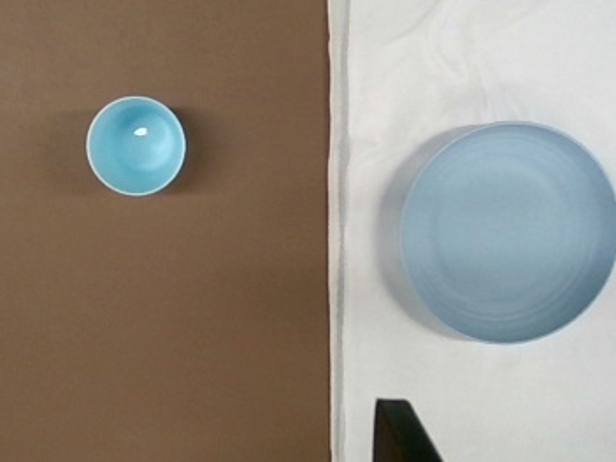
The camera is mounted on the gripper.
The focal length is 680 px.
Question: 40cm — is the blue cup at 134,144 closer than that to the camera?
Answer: No

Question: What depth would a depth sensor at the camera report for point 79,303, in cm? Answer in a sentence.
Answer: The depth is 60.2cm.

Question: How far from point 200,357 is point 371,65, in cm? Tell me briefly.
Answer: Somewhere around 30.4cm.

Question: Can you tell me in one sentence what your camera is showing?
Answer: A small light blue cup sits on a brown surface on the left, and a large blue round dish sits on a white cloth on the right, with a dark gripper part at the bottom edge.

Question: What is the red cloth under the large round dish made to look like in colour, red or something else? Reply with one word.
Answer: White

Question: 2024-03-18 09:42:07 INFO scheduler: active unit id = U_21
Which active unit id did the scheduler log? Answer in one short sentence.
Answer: The scheduler logged the active unit id U_21.

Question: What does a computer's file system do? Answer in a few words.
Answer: Organizes and stores files

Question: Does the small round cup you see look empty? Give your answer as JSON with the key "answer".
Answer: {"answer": "yes"}

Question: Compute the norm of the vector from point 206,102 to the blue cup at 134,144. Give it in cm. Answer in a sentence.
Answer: It comes to 7.4cm.

